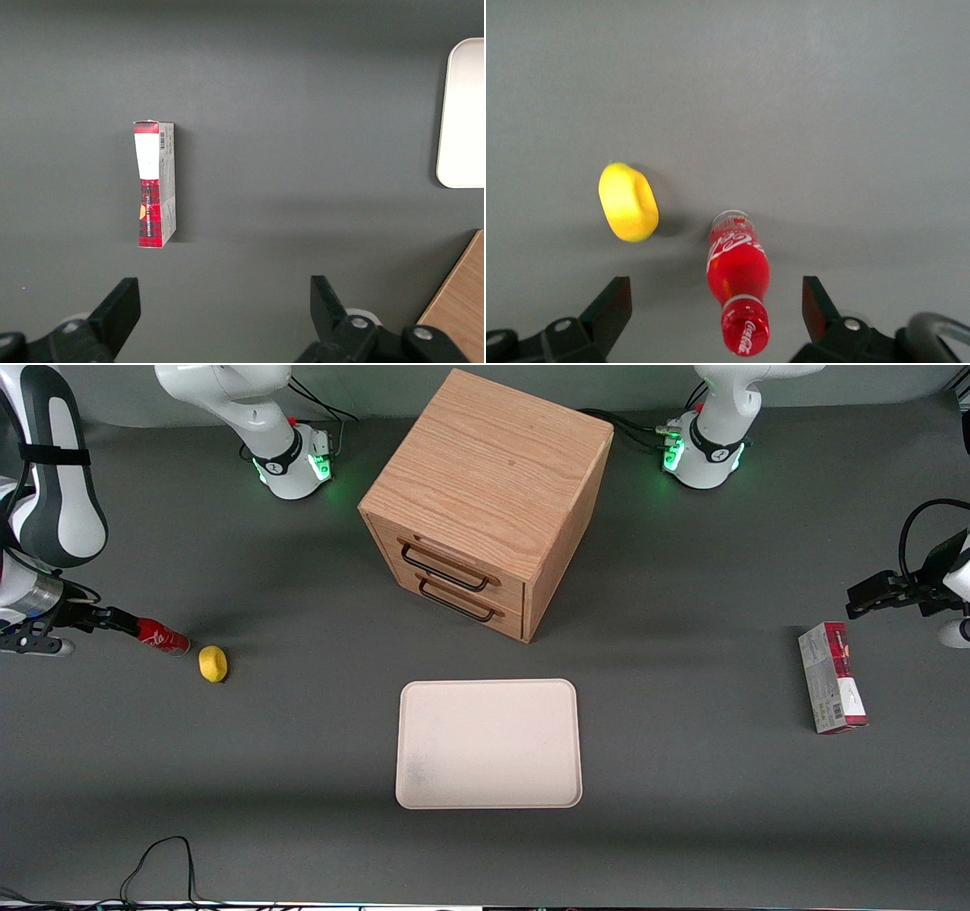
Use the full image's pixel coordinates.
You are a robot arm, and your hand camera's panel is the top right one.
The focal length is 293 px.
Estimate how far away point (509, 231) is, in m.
0.319
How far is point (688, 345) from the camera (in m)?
0.353
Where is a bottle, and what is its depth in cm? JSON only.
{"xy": [738, 272], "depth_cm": 20.0}
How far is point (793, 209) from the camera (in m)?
0.335
